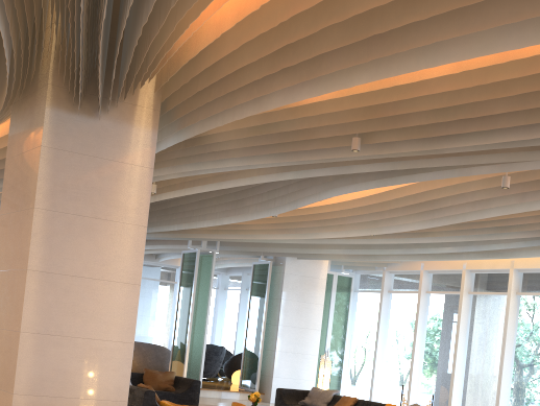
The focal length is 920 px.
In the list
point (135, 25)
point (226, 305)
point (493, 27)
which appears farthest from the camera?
point (226, 305)

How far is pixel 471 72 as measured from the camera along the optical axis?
8.42m

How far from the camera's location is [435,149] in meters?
9.62

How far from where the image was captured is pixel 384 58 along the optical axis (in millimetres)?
7300

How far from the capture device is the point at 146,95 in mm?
9999

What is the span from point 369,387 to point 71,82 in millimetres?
15202

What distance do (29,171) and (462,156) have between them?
14.8 ft

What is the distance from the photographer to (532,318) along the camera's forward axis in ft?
62.2

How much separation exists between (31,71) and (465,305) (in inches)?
516

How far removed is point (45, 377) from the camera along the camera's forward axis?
30.0 ft

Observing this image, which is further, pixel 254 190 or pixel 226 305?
pixel 226 305

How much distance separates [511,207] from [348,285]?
1127 centimetres

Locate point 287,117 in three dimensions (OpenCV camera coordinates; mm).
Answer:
(180, -911, 10239)

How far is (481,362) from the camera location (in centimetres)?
1989

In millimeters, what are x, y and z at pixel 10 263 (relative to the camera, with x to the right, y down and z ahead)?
(-2733, 630, 9648)

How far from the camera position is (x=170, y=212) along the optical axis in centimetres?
1835

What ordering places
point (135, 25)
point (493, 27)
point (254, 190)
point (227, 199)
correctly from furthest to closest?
point (227, 199)
point (254, 190)
point (135, 25)
point (493, 27)

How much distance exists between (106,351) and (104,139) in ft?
7.23

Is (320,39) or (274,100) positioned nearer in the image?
(320,39)

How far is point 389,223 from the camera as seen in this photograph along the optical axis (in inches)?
617

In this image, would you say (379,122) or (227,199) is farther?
(227,199)

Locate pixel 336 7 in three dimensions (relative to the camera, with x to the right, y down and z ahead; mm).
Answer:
(471, -1388, 6941)

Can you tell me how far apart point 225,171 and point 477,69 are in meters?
5.19
